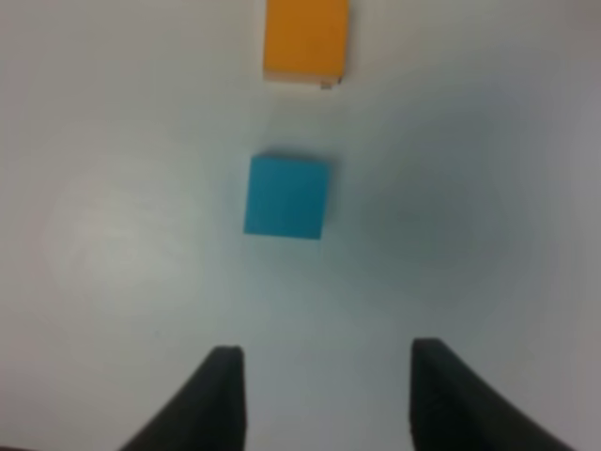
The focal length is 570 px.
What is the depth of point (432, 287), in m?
0.346
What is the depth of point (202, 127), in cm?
32.9
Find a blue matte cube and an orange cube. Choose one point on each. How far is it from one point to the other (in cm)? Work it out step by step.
Blue matte cube: at (286, 188), depth ≈ 29.6 cm
Orange cube: at (305, 32), depth ≈ 29.0 cm
Offset in the image plane ≈ 7.9 cm
Depth offset = 29.6 − 29.0 = 0.6 cm
Total distance = √(offset in the image plane² + depth offset²) = √(7.9² + 0.6²) = 7.9 cm
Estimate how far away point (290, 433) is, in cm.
34.7
